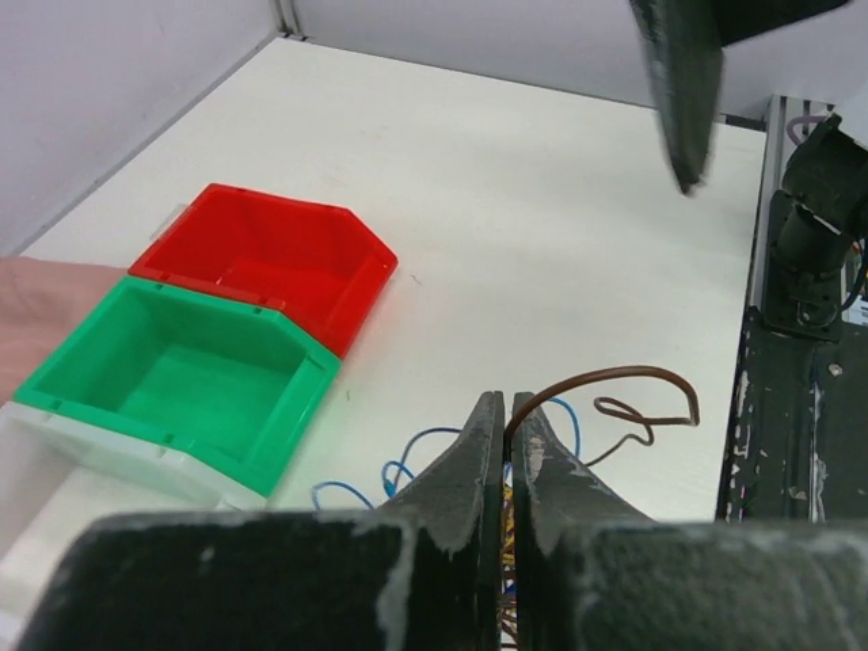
> Suppose the photo fades out column by column, beginning on the right. Is the green plastic bin at (185, 369) gone before the middle of the picture?
no
> For the longest reach from an image edge to the red bin at (281, 254), should the arm enter from the right or left edge?
right
> Suppose the red bin at (281, 254) gets flicked horizontally so it crosses the whole picture before leaving. Does it go right or left?
right
